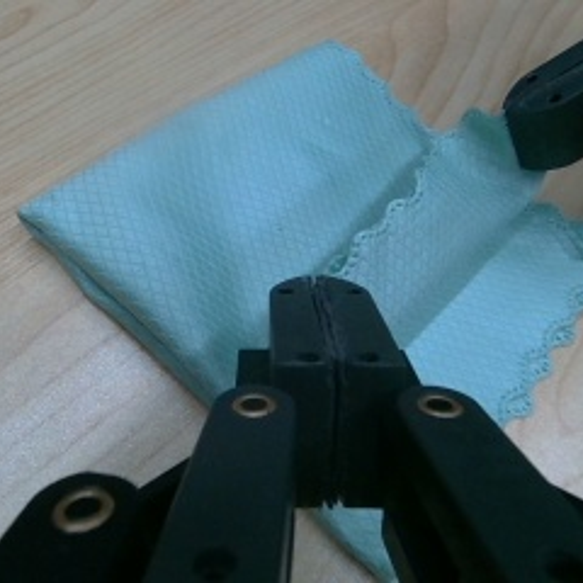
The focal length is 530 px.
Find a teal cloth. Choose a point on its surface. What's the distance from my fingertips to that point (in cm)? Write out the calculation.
Where the fingertips would meet: at (307, 327), depth ≈ 11.4 cm
Teal cloth: at (295, 180), depth ≈ 16.0 cm
Ahead = object depth - fingertip depth = 16.0 - 11.4 = 4.6 cm
Right of the fingertips ≈ 0.0 cm
Down from the fingertips ≈ -4.1 cm
Distance = √(ahead² + right² + down²) = √(4.6² + 0.0² + (-4.1)²) = 6.2 cm
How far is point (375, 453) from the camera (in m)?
0.076
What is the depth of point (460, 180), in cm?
13.9
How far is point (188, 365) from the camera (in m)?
0.117
